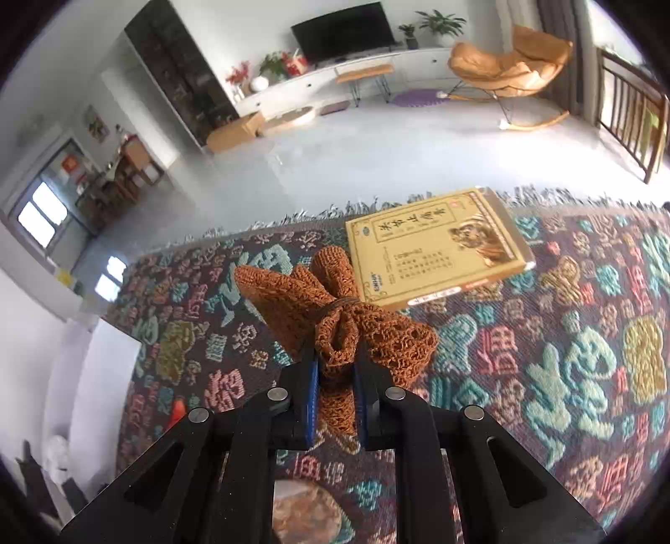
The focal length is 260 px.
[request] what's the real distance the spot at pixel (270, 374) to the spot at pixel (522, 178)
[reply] 1.33 metres
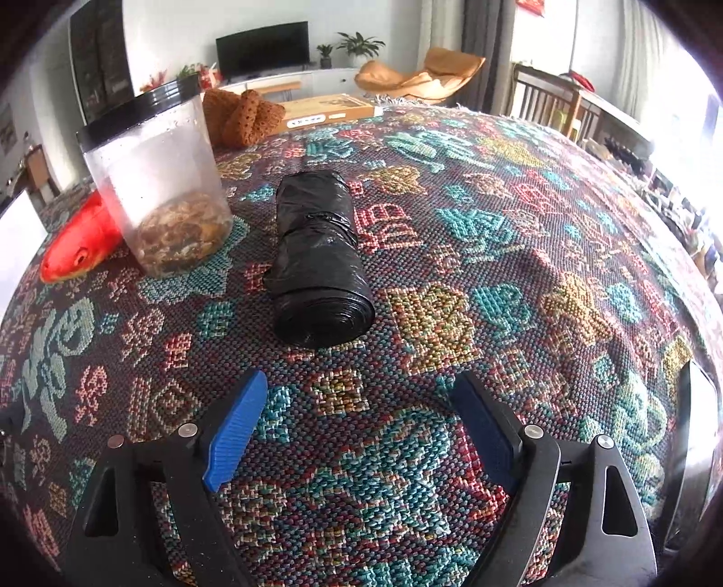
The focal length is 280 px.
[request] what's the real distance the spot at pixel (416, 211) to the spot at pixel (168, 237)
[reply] 0.17 metres
